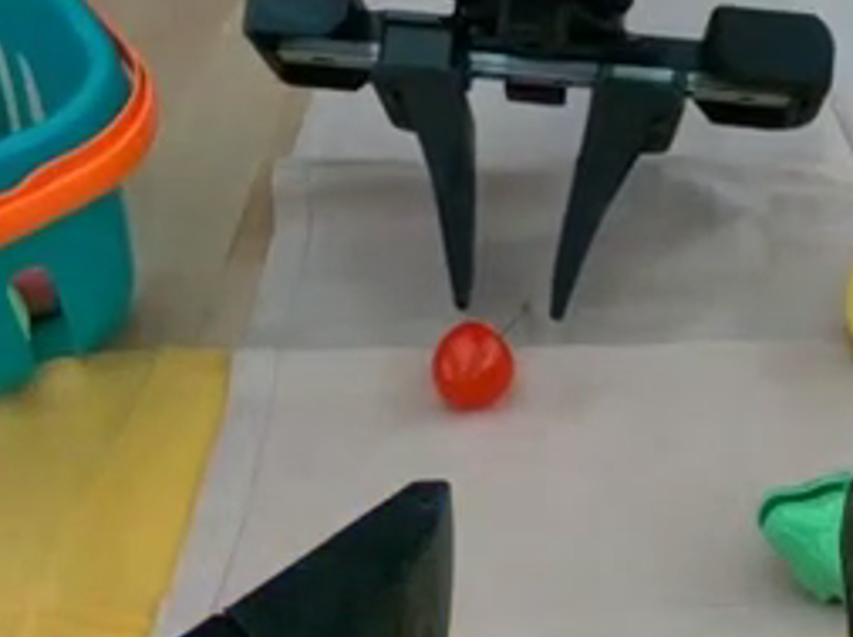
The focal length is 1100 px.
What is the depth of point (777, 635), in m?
0.263
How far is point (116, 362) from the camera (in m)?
0.351
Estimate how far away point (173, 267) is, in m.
0.396
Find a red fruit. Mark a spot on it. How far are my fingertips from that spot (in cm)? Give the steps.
Where the fingertips would meet: pixel (657, 532), depth ~ 11.0 cm
Red fruit: pixel (473, 362), depth ~ 32.3 cm
Ahead = object depth - fingertip depth = 32.3 - 11.0 = 21.3 cm
Right of the fingertips ~ -3.5 cm
Down from the fingertips ~ -1.3 cm
Total distance = sqrt(ahead**2 + right**2 + down**2) = sqrt(21.3**2 + (-3.5)**2 + (-1.3)**2) = 21.6 cm
